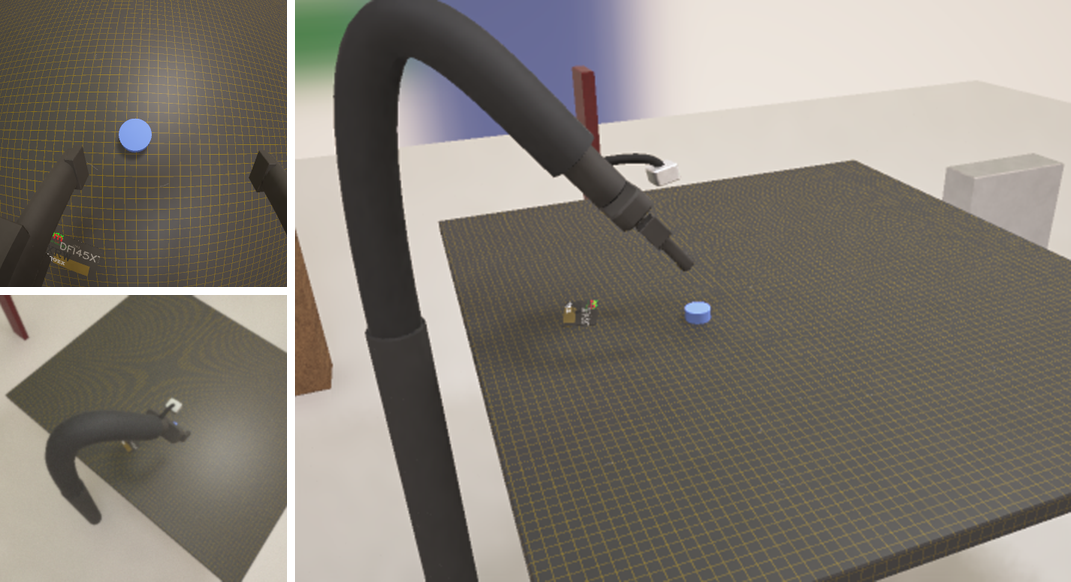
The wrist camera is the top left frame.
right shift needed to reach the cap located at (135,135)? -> no
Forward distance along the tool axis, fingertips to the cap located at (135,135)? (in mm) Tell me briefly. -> 105 millimetres in the pointing direction.
